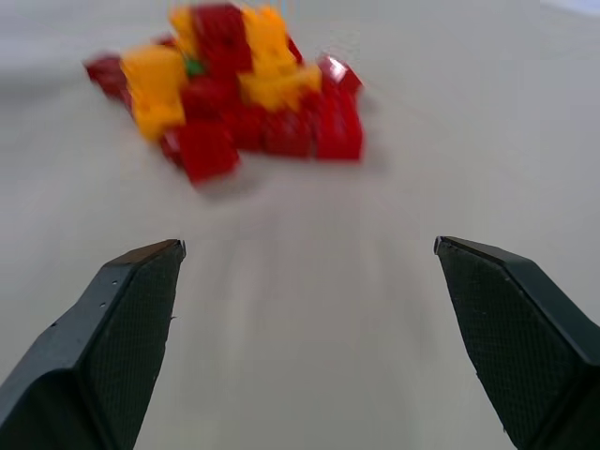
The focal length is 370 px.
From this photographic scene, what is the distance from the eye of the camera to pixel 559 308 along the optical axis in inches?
2.52

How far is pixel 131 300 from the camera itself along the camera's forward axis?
70mm

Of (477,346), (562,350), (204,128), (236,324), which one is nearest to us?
(562,350)

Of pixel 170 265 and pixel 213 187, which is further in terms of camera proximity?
pixel 213 187

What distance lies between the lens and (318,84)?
0.947 ft

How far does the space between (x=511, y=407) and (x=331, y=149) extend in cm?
20.2

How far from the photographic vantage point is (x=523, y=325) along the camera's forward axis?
67mm

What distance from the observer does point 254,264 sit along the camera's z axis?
199 millimetres

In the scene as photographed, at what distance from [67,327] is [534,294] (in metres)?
0.082

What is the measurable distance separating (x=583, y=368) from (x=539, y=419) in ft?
0.047

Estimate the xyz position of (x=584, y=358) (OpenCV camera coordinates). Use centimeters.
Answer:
(4.5, 2.1, 5.6)

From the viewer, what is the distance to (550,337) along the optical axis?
0.061 metres

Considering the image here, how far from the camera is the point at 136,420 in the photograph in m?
0.070

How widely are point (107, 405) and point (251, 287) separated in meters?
0.128

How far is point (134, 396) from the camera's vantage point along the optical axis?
2.73 inches

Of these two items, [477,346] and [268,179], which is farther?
[268,179]

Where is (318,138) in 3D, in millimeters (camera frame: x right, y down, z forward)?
(17, -57, 250)

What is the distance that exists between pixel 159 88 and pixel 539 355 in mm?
272

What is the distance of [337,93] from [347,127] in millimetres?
50

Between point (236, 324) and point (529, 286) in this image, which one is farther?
point (236, 324)

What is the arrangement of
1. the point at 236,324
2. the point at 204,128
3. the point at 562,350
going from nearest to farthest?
the point at 562,350 → the point at 236,324 → the point at 204,128

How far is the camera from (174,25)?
0.913 ft

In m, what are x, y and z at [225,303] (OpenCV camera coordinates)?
(-0.033, 0.039, 0.182)
